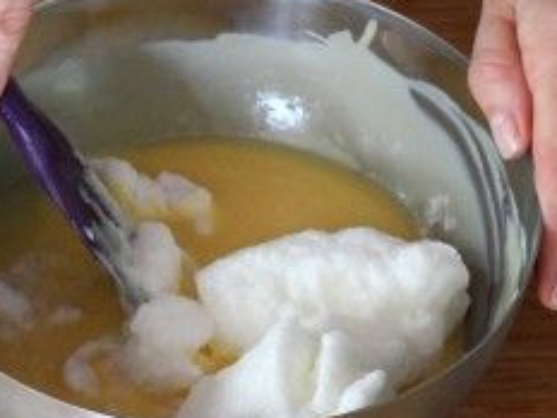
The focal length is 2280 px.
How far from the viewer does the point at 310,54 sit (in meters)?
1.13

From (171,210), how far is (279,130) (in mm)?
91

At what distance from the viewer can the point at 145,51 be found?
1.12 metres

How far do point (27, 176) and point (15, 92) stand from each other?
3.4 inches

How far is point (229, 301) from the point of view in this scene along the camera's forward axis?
101cm

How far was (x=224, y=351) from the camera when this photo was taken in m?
1.01

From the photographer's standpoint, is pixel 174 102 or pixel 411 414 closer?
pixel 411 414

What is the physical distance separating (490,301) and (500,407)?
0.18 ft

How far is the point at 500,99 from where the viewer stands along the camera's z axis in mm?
991

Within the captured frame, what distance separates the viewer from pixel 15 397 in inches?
35.9

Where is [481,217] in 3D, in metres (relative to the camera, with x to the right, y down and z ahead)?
(0.10, 0.00, 1.09)

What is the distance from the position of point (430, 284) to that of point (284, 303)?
0.06 m

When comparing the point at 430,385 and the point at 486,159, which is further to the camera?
the point at 486,159

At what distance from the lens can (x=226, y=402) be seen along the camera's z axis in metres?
0.96

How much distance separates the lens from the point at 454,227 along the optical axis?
3.62ft

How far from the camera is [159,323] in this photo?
39.5 inches

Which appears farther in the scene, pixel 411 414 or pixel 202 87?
pixel 202 87

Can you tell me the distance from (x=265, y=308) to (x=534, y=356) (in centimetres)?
14

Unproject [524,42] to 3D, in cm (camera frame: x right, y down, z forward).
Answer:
(11, -7, 99)

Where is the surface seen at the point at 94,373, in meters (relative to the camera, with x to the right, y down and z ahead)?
(-0.08, 0.07, 1.01)

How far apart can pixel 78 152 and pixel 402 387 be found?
0.65 feet
